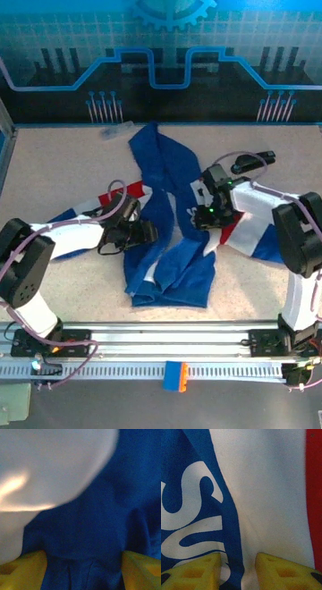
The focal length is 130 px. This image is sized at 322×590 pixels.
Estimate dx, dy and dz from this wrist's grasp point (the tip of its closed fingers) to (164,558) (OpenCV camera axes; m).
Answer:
(-0.056, 0.001, 0.002)

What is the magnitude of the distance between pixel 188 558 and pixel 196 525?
2.6 cm

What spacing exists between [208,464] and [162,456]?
2.7cm

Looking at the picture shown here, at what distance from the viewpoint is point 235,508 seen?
0.081 meters

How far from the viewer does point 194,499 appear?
82 mm

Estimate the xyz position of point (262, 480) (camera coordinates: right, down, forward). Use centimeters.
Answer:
(1.2, -1.6, 7.5)

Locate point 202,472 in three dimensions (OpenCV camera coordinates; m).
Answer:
(-0.024, -0.023, 0.079)

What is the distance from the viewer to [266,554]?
87 millimetres

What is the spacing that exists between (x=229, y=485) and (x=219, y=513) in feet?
0.062

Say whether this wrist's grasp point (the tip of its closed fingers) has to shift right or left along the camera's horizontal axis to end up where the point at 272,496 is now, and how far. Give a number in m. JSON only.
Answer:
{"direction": "right", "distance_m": 0.019}

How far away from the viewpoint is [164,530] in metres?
0.089

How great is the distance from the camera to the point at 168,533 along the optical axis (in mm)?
90

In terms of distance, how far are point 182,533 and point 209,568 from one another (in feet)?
0.117

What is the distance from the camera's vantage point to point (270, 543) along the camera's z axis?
3.23 inches

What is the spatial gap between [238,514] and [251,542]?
0.020 m

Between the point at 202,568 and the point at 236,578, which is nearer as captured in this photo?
the point at 202,568

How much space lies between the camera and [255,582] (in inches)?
3.46

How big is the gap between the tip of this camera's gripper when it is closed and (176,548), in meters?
0.046

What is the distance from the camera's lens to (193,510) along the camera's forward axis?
8.3 centimetres

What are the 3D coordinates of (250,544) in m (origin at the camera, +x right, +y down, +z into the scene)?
(0.006, 0.023, 0.085)

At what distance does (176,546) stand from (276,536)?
7.0 cm

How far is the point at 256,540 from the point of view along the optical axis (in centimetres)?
8.4

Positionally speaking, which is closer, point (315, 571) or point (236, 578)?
point (315, 571)
